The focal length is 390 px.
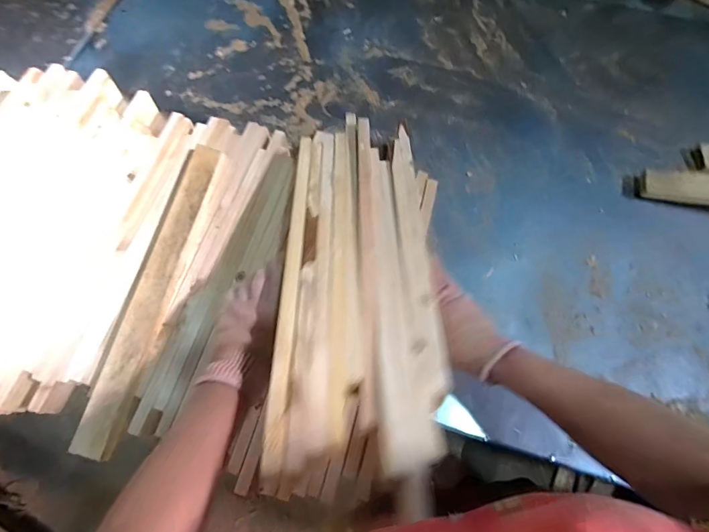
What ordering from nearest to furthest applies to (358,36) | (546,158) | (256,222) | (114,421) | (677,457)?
(677,457) → (114,421) → (256,222) → (546,158) → (358,36)

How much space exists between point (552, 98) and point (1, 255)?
1078 millimetres

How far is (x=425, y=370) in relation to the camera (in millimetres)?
411

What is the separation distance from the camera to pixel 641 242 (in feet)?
2.281

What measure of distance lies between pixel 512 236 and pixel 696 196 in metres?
0.348

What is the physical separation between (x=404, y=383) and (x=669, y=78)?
3.110 ft

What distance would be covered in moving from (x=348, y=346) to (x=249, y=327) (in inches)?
4.80

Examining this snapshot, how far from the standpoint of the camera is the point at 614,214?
71.9 cm

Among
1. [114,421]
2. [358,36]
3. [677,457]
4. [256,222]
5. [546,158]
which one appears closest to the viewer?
[677,457]

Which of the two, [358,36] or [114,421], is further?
[358,36]

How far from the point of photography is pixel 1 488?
3.869 ft

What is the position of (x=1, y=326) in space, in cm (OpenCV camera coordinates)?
(-53.6, 9.2, 59.3)

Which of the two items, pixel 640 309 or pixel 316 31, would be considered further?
pixel 316 31

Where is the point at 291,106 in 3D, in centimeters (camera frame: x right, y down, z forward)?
(-13.3, -33.4, 82.0)

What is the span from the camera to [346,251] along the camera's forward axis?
50.6 cm

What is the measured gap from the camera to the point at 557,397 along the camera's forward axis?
391 millimetres

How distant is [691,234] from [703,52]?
0.542 m

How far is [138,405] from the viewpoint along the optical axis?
54.1cm

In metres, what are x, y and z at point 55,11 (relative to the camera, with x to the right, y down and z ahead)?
(-0.737, -0.628, 0.962)

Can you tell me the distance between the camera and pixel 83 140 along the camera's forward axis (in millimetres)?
720

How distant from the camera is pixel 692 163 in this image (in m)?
0.769

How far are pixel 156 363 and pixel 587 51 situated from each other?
1.074 m

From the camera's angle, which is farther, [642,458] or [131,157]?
[131,157]
